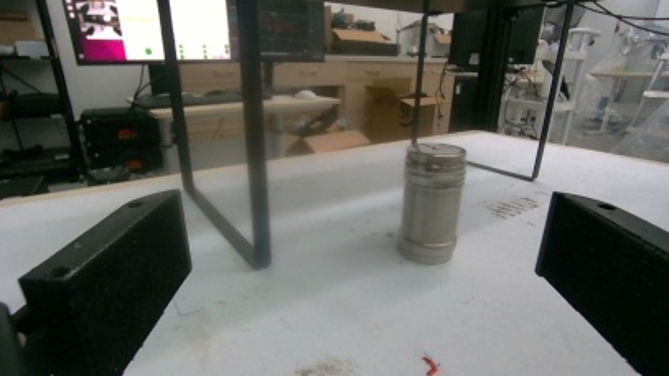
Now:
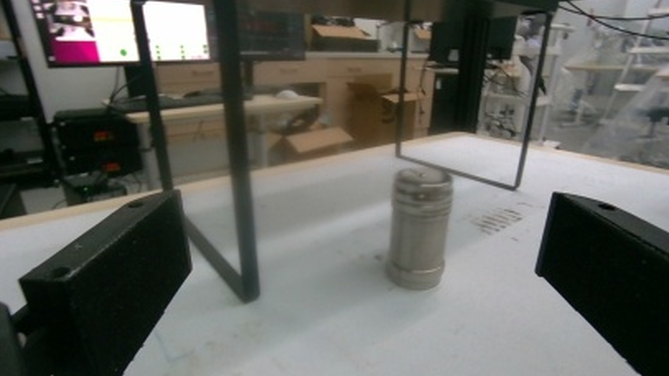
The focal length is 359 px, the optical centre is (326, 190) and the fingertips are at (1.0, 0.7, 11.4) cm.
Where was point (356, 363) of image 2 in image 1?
[364, 325]
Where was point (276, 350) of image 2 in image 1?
[284, 311]
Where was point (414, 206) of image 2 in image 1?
[426, 177]
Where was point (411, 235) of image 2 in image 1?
[423, 207]
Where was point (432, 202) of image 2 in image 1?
[445, 172]
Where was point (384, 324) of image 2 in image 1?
[394, 292]
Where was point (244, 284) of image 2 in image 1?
[256, 254]
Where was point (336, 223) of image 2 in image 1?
[350, 205]
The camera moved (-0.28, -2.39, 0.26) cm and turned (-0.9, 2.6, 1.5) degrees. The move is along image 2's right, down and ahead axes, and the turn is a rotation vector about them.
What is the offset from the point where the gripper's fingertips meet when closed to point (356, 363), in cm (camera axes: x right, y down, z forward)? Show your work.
Same point in image 1: (364, 325)
Lens distortion: small
Corrected for the turn = (364, 325) rotated by (0.9, -2.6, -1.5) degrees = (351, 317)
Parallax in y = 317 - 363 = -46 px
Pixels from centre = 317 - 190 = 127 px
Depth = (focal length * move down - pixels from centre * move ahead) / parallax = (359 * (-2.39) - 127 * 0.26) / (-46) = (-858.01 - 33.02) / (-46) = -891.03 / (-46) = 19.4 cm
Right of the camera = (x - centre x) * depth / focal length = (356 - 326) * 19.4 / 359 = 1.6 cm
Down from the camera = (y - centre y) * depth / focal length = (363 - 190) * 19.4 / 359 = 9.3 cm
From the fingertips = (right, down, depth) - fingertips = (1.6, 9.3, 19.4) - (1.0, 0.7, 11.4) = (0.6, 8.6, 8.0) cm
Between the fingers? no
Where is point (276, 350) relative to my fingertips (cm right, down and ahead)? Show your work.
Same point in image 1: (284, 311)
Lens distortion: small
Corrected for the turn = (284, 311) rotated by (0.9, -2.6, -1.5) degrees = (271, 307)
Parallax in y = 307 - 350 = -43 px
Pixels from centre = 307 - 190 = 117 px
Depth = (focal length * move down - pixels from centre * move ahead) / parallax = (359 * (-2.39) - 117 * 0.26) / (-43) = (-858.01 - 30.42) / (-43) = -888.43 / (-43) = 20.7 cm
Right of the camera = (x - centre x) * depth / focal length = (276 - 326) * 20.7 / 359 = -2.9 cm
Down from the camera = (y - centre y) * depth / focal length = (350 - 190) * 20.7 / 359 = 9.2 cm
From the fingertips = (right, down, depth) - fingertips = (-2.9, 9.2, 20.7) - (1.0, 0.7, 11.4) = (-3.9, 8.5, 9.3) cm
Between the fingers? no
